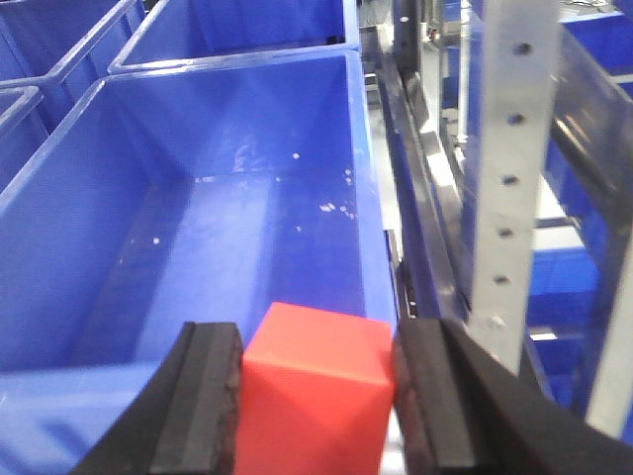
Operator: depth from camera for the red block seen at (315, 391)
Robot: Estimated at 10.3 centimeters.
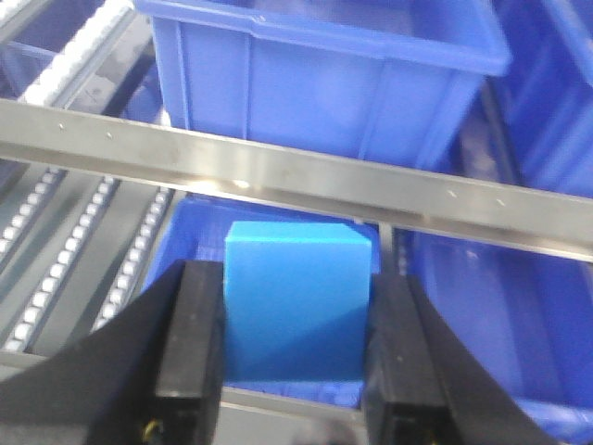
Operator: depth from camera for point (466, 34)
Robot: Estimated at 52.0 centimeters.
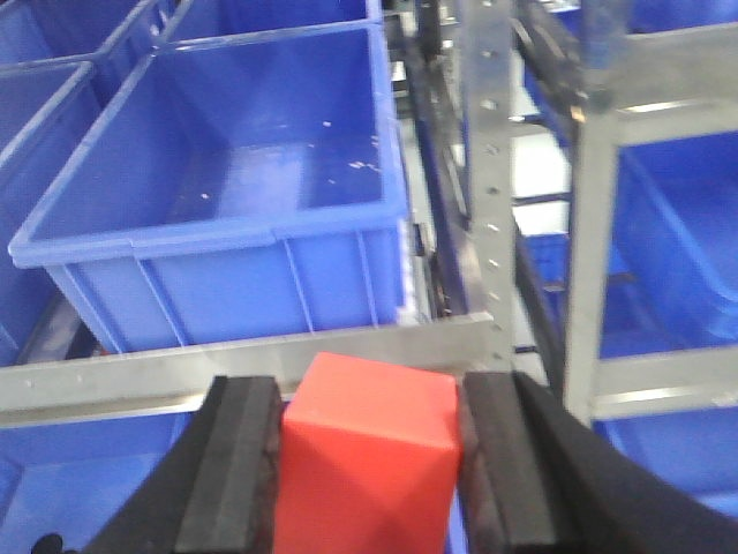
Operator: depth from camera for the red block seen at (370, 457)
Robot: Estimated at 9.8 centimeters.
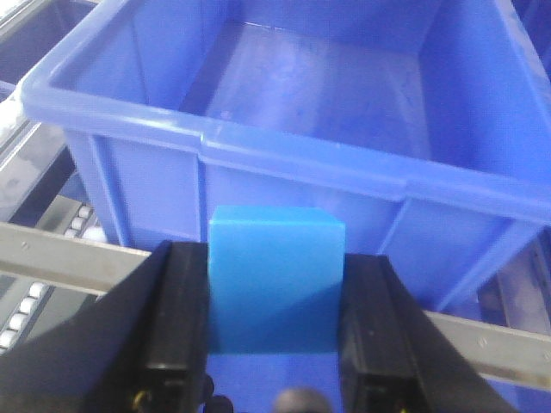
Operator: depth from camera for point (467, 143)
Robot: Estimated at 42.0 centimeters.
